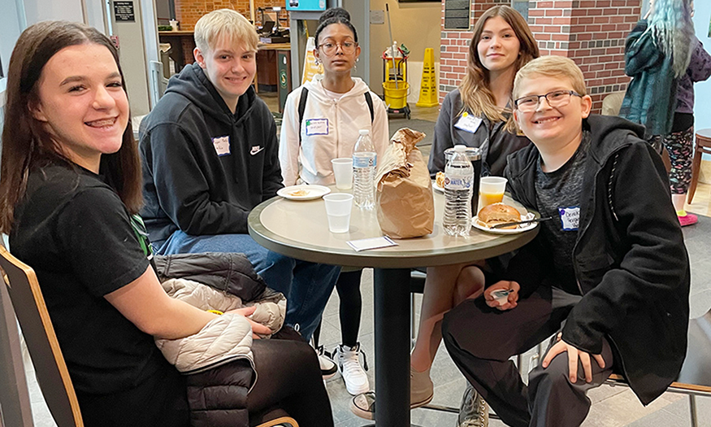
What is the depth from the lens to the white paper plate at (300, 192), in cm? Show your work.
Edge pixels: (276, 192), (330, 192)
Real span across the line of sight ≈ 18.2 cm
Span in the image = 330 − 276 = 54 px
Focal length ≈ 610 px
Distance = focal length × real span ÷ span in the image = 610 × 18.2 ÷ 54 = 205.6 cm
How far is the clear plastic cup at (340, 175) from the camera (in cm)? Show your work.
Edge pixels: (341, 157), (343, 190)
Real span across the line of sight ≈ 11.5 cm
Span in the image = √((343 − 341)² + (190 − 157)²) = 33 px
Distance = focal length × real span ÷ span in the image = 610 × 11.5 ÷ 33 = 212.6 cm
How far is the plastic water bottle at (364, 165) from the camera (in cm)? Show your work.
Edge pixels: (364, 129), (364, 210)
Real span across the line of sight ≈ 26.0 cm
Span in the image = 210 − 129 = 81 px
Distance = focal length × real span ÷ span in the image = 610 × 26.0 ÷ 81 = 195.8 cm
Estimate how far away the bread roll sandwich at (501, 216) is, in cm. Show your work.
Edge pixels: (477, 219), (520, 213)
Real span across the line of sight ≈ 12.1 cm
Span in the image = √((520 − 477)² + (219 − 213)²) = 43 px
Distance = focal length × real span ÷ span in the image = 610 × 12.1 ÷ 43 = 171.7 cm
